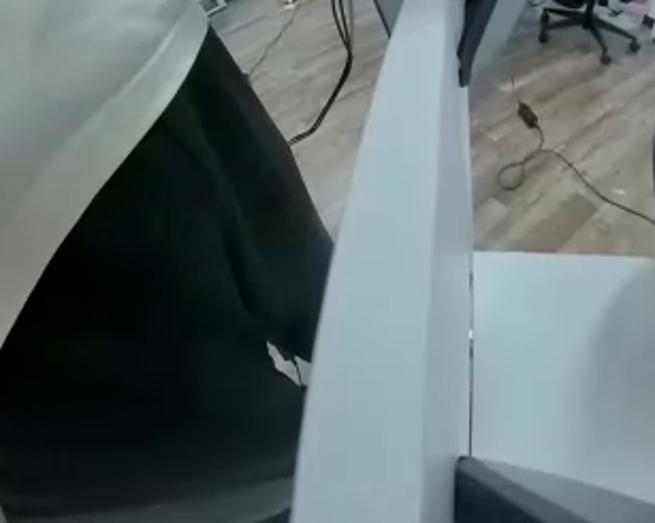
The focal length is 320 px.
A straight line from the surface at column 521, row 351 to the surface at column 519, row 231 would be 680 millimetres long.
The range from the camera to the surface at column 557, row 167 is 998 millimetres.
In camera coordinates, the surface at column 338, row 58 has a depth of 1878 millimetres.
